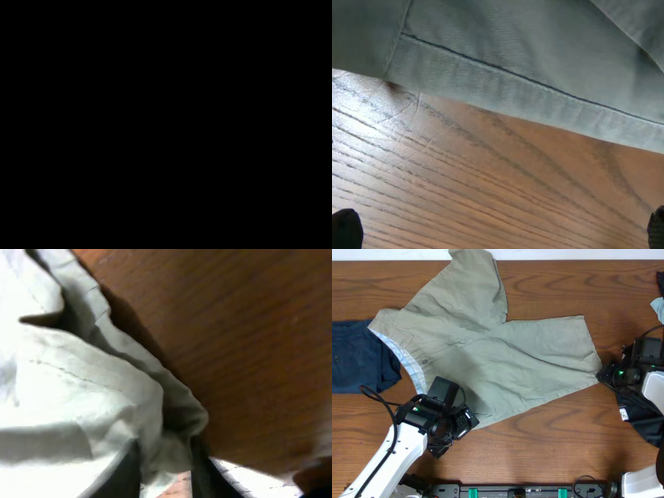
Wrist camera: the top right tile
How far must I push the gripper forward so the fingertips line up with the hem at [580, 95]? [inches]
2.1
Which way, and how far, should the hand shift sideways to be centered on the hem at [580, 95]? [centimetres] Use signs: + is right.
3.3
